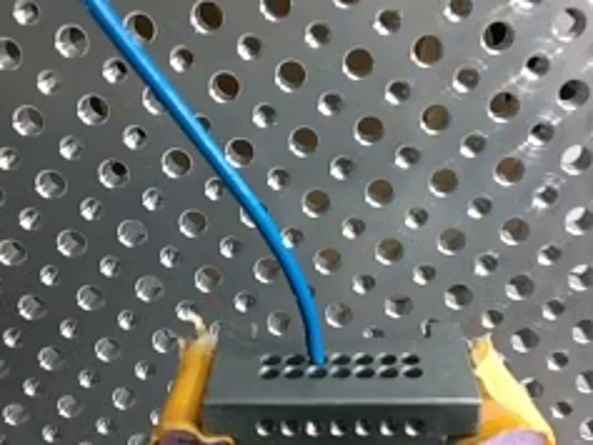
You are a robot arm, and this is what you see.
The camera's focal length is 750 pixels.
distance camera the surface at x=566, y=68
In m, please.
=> 0.218 metres.
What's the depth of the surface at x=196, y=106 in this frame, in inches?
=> 9.0 inches.
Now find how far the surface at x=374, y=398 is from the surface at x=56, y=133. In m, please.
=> 0.159 metres.
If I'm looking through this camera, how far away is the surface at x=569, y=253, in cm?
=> 23.8 centimetres.
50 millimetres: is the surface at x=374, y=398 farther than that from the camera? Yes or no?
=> Yes.
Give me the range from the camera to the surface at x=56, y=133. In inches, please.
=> 9.2 inches.
